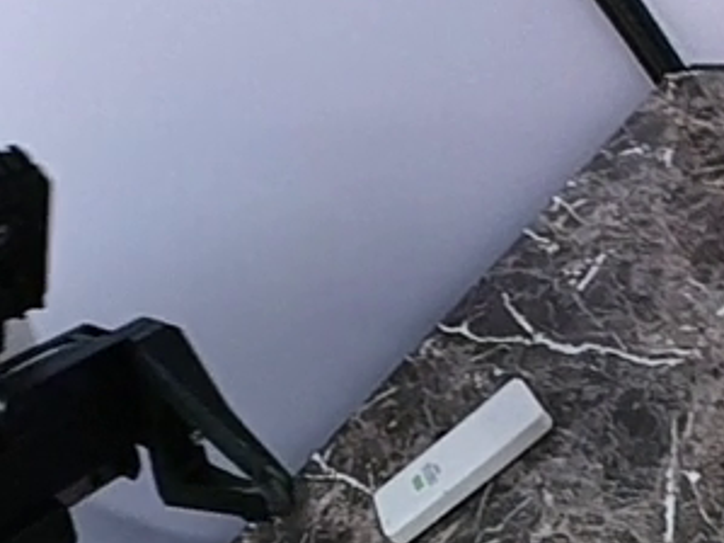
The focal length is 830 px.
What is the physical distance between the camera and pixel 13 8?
62.2 cm

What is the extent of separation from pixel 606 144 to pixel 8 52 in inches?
21.19

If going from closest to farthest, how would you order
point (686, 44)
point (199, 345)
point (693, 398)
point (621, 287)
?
point (693, 398) → point (621, 287) → point (199, 345) → point (686, 44)

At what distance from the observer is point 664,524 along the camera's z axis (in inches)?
16.14

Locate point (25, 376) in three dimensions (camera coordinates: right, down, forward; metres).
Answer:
(-0.107, 0.032, 0.248)

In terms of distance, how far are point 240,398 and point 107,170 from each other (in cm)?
23.4

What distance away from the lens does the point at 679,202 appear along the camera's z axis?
614 mm

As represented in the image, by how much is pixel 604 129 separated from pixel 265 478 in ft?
2.20

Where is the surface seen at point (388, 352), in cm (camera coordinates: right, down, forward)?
(2.5, 7.5, 77.1)

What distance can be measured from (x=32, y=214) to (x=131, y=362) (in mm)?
69

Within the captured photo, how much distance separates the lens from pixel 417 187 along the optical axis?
2.488ft

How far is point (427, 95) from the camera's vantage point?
0.75 m

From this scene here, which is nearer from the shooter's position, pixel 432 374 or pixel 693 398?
pixel 693 398

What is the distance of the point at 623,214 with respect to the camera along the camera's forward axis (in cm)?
65.9

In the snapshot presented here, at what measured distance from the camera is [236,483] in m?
0.26

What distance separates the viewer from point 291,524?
66.6 cm

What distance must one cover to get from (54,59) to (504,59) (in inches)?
16.05

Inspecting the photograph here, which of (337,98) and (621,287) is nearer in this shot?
(621,287)

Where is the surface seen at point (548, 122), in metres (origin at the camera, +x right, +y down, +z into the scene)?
(0.182, -0.148, 0.795)

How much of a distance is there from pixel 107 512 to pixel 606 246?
1.632 ft

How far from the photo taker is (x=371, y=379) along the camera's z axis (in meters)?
0.77

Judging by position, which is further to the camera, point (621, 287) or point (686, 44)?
point (686, 44)

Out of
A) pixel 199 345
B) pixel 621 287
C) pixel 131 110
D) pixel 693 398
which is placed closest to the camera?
pixel 693 398
